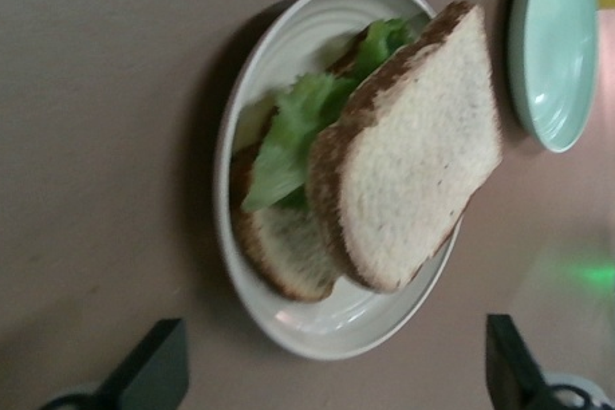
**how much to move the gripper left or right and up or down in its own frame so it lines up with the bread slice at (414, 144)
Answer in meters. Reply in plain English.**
To line the gripper up with the bread slice at (414, 144) in its own frame, it should move 0.030 m to the right and 0.050 m up.

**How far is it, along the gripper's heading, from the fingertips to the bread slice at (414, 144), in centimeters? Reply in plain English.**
The axial distance from the jaws to the bread slice at (414, 144) is 8.2 cm.

